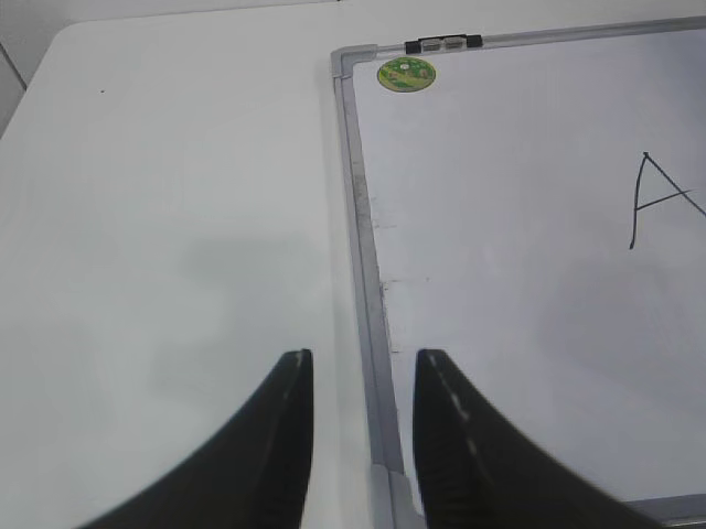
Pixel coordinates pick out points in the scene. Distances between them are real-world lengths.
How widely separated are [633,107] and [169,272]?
385mm

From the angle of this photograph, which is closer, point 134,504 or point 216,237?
point 134,504

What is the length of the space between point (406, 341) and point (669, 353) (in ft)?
0.487

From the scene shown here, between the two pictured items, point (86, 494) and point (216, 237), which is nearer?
point (86, 494)

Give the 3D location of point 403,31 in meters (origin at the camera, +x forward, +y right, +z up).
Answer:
(0.528, 0.045, 0.212)

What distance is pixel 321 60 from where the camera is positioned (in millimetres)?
496

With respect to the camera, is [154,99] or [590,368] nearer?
[590,368]

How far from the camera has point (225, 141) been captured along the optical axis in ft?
1.391

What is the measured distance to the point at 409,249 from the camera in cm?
35.5

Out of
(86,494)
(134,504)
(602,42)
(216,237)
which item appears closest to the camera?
(134,504)

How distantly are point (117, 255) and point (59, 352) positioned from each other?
0.234 ft

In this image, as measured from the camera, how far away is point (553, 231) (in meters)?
0.365

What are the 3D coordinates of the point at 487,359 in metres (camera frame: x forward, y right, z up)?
(0.306, 0.074, -0.062)

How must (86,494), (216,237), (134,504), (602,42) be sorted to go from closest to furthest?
(134,504)
(86,494)
(216,237)
(602,42)

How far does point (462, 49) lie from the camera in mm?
505

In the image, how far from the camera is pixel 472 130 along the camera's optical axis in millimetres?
431

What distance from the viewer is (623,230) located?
1.203ft

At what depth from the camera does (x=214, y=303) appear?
330 mm

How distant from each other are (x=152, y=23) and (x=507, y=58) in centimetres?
34.0

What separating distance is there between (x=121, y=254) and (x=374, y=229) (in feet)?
0.543

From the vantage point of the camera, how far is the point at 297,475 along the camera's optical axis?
94 mm

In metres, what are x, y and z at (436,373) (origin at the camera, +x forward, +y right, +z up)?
(0.104, 0.015, -0.024)

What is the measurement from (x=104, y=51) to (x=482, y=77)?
1.123ft
